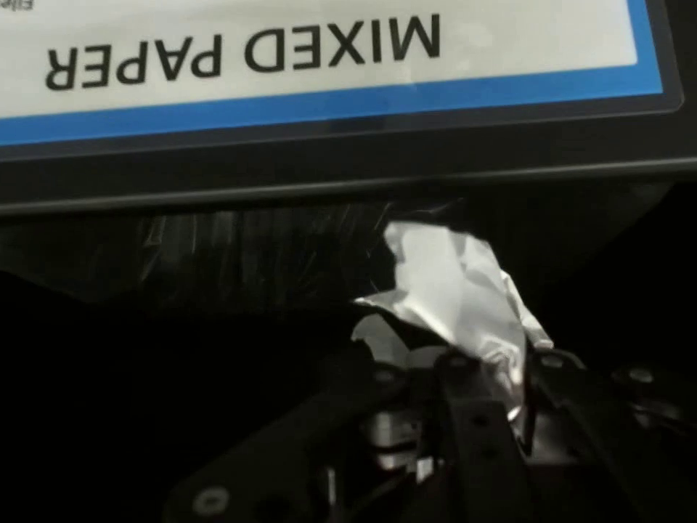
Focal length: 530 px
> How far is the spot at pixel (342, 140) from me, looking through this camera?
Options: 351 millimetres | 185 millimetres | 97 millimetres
185 millimetres
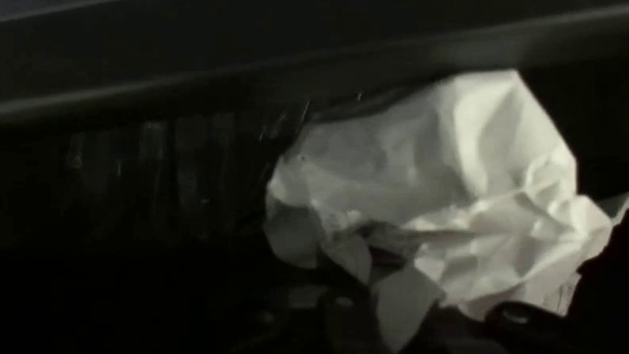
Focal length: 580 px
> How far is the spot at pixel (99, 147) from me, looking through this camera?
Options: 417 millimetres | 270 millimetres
417 millimetres
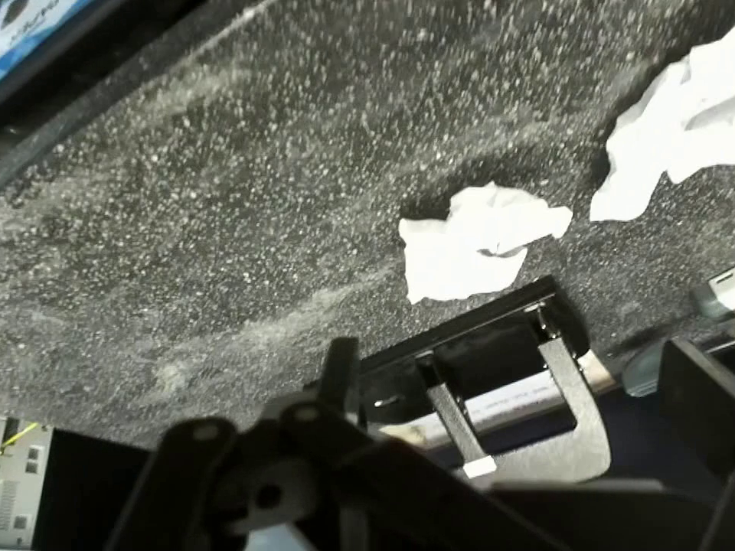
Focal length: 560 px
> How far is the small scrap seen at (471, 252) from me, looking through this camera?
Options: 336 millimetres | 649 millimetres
336 millimetres
